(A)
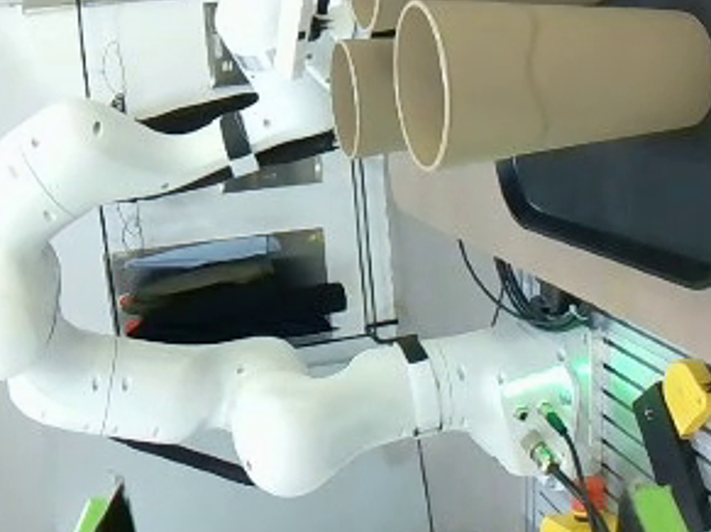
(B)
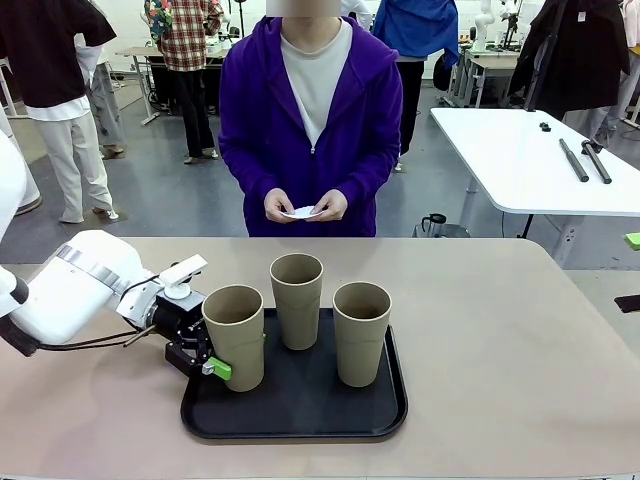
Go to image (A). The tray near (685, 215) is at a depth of 49.3cm.
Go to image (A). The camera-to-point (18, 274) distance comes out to 90.2cm.
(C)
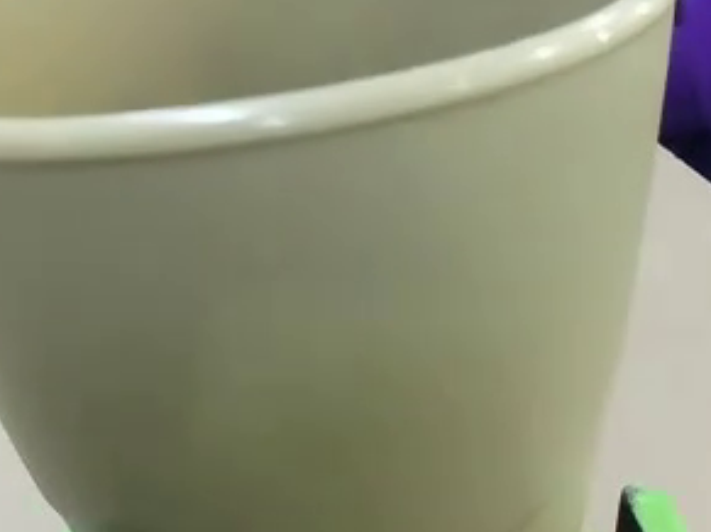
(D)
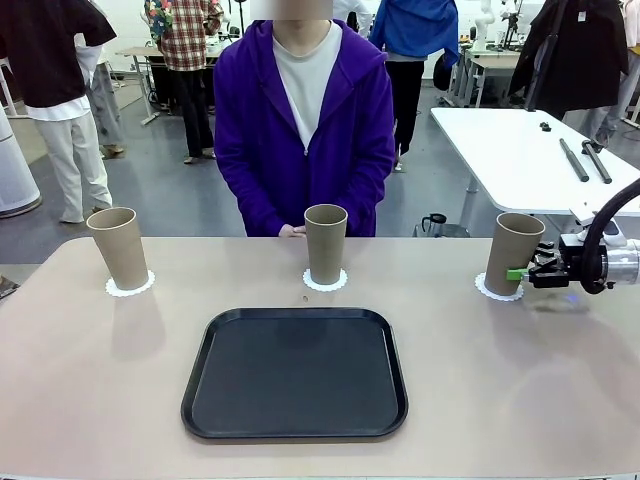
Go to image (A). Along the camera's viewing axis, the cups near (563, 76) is 41.1cm out.
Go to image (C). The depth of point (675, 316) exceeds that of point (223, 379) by 21.7cm.
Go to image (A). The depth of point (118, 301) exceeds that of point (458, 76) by 369.3cm.
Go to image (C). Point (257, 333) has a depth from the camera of 6.2cm.
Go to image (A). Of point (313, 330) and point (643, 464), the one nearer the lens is point (643, 464).
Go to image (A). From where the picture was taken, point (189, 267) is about 412.0cm away.
